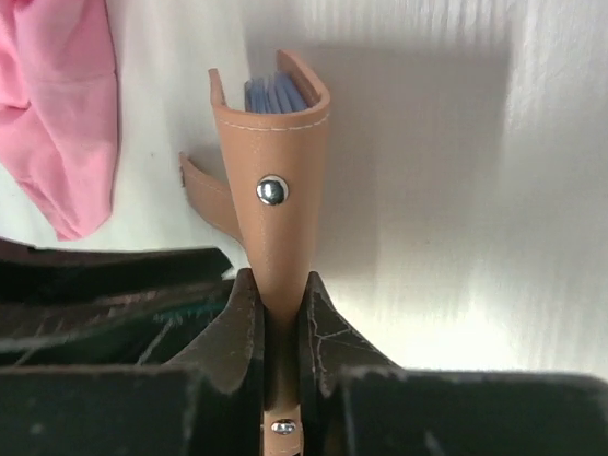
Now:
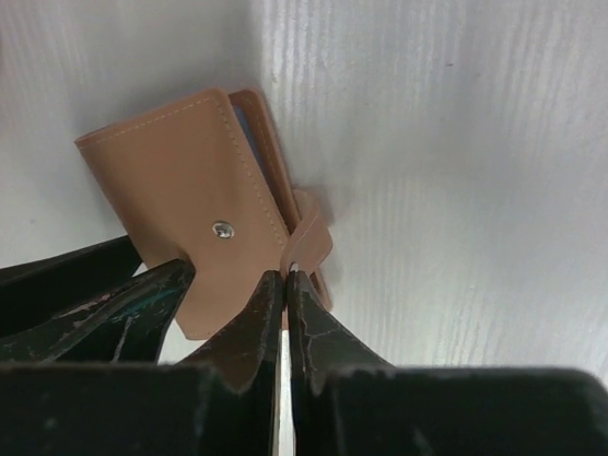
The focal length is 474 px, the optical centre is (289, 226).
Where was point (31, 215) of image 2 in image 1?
[152, 149]
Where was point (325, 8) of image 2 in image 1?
out of view
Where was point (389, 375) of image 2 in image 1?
on the gripper
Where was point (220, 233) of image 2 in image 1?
moved
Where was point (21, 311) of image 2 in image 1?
moved
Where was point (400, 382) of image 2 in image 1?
on the gripper
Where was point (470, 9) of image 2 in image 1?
out of view
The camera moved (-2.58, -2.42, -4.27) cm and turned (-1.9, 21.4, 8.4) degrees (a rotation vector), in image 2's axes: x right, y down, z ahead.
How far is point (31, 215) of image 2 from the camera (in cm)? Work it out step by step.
Match in image 1: (152, 149)
Lens distortion: small
Corrected for the turn = (152, 149) rotated by (1.9, -21.4, -8.4) degrees = (-91, 155)
Parallax in x = -91 − 31 = -122 px
Pixels from centre = -91 − 289 = -380 px
Depth = (focal length × move right − pixels from centre × move ahead) ÷ parallax = (474 × (-2.58) − (-380) × (-4.27)) ÷ (-122) = (-1222.92 − 1622.6) ÷ (-122) = -2845.52 ÷ (-122) = 23.3 cm
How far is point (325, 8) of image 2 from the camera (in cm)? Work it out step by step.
Match in image 1: out of view, so can't triangulate
Depth ≈ 14.9 cm
